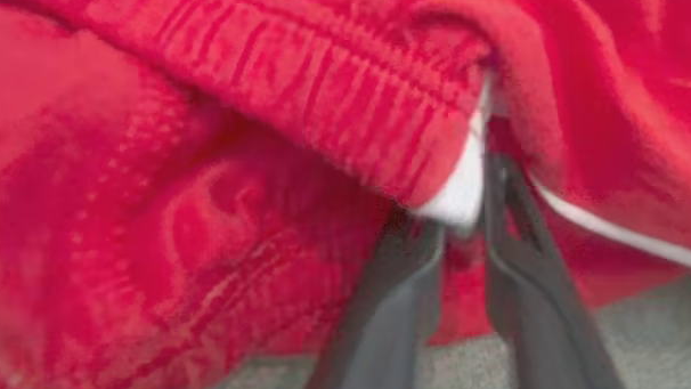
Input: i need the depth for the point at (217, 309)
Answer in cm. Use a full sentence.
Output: The point at (217, 309) sits 10.9 centimetres from the camera.
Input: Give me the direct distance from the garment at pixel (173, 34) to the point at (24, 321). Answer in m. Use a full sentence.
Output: distance from the garment at pixel (173, 34) to the point at (24, 321) is roughly 0.051 metres
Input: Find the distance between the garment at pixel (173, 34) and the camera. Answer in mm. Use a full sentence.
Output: In camera coordinates, the garment at pixel (173, 34) has a depth of 91 millimetres.
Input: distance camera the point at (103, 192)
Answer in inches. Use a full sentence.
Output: The point at (103, 192) lies at roughly 3.9 inches from the camera.
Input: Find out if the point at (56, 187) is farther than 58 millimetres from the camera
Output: yes
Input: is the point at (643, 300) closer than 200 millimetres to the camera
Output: yes
